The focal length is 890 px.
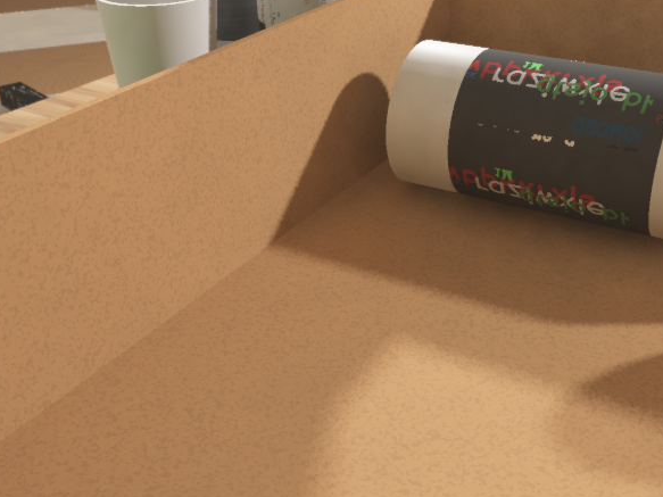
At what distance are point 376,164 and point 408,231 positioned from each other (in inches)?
3.71

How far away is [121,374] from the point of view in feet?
1.30

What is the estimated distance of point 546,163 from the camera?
47.3 centimetres

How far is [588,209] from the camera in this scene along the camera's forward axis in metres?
0.48

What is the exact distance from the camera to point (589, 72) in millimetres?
476

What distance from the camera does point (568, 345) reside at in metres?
0.41

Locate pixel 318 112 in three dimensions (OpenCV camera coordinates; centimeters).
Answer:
(-0.7, -7.8, 51.1)

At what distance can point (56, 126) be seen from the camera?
13.70 inches

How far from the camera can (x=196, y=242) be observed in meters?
0.44

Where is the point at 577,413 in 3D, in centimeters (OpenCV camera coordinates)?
(10.2, 6.8, 36.2)

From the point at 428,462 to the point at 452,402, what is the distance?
0.04 meters

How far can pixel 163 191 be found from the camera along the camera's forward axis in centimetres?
41.1

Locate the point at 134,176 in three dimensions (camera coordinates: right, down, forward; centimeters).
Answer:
(-8.6, -3.1, 39.2)

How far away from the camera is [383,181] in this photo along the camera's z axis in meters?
0.57
